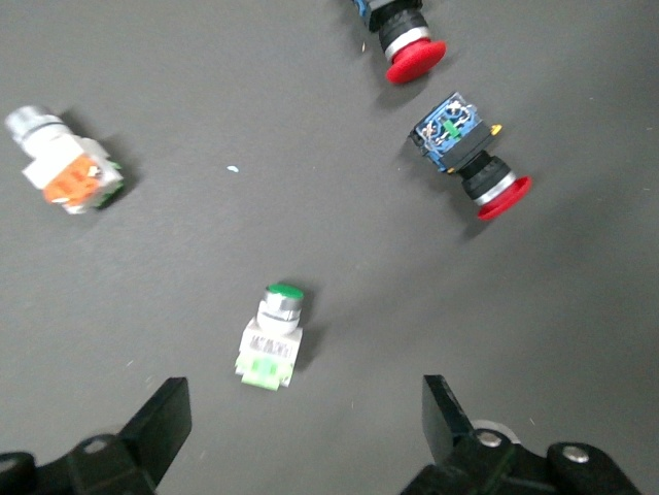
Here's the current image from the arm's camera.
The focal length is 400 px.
the orange-topped white switch seen at x=72, y=169 offset from gripper (L/R)	left: 5.8in
the orange-topped white switch seen at x=72, y=169 forward distance from tips along the tool axis	3.4in
